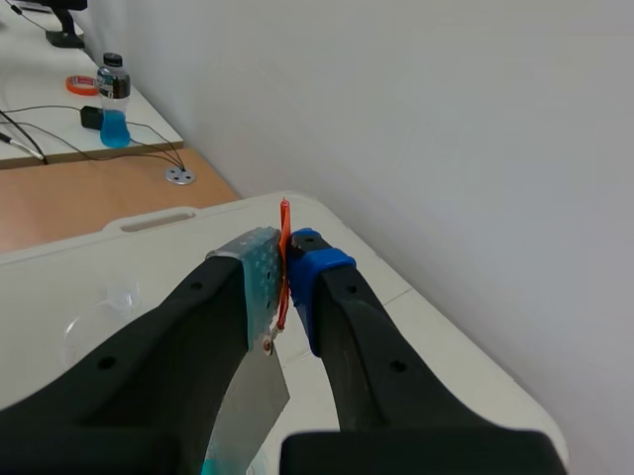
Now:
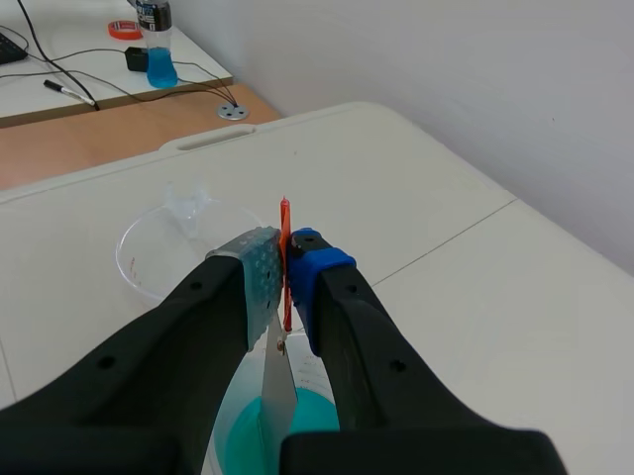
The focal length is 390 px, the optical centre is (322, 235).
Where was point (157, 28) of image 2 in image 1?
[115, 96]
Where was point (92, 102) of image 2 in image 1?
[41, 156]
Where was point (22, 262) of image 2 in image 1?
out of view
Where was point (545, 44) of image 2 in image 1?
[437, 165]
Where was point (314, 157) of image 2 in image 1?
hidden
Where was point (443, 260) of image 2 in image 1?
hidden
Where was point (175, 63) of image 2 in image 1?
[129, 124]
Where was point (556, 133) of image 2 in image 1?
[446, 234]
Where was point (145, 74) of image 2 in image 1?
[98, 132]
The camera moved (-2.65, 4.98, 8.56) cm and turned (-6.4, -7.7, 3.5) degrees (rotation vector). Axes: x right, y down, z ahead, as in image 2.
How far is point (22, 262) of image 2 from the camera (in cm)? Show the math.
In image 1: out of view, so can't triangulate
Depth by eye ≈ 32.0 cm
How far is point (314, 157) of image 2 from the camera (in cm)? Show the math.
In image 1: hidden, so can't triangulate
Depth by eye ≈ 48.3 cm
